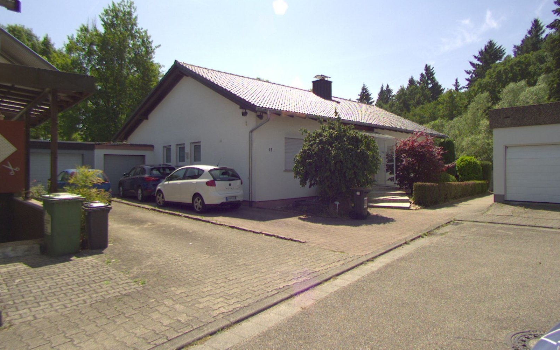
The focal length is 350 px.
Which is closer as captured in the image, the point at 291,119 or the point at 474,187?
the point at 291,119

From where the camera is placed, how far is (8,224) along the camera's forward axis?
12.4 m

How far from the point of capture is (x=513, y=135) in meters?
13.5

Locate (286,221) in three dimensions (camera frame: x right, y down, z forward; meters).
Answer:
(0.19, 1.27, 10.03)

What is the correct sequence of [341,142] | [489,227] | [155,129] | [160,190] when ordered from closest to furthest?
[489,227]
[341,142]
[160,190]
[155,129]

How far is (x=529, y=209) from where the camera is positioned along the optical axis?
11.5 m

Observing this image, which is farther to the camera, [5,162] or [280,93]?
[280,93]

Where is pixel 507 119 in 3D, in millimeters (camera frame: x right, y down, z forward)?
(8757, -2081, 13523)

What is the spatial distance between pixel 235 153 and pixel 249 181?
1.38 meters

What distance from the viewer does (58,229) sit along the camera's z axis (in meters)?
6.07

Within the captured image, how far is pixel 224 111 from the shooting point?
1450 centimetres

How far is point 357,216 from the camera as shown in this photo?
10442mm

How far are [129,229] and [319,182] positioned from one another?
5.64 m

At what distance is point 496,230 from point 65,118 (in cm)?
3154

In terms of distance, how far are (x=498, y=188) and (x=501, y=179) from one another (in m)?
0.36

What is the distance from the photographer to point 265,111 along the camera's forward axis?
12495mm

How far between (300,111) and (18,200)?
9823 mm

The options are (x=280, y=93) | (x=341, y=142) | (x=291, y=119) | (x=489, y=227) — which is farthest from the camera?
(x=280, y=93)

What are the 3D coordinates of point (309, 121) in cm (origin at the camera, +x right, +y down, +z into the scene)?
(127, -224, 1511)

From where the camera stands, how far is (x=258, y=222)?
32.2 feet

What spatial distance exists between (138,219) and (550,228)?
11168 mm

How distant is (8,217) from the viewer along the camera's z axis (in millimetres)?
12437
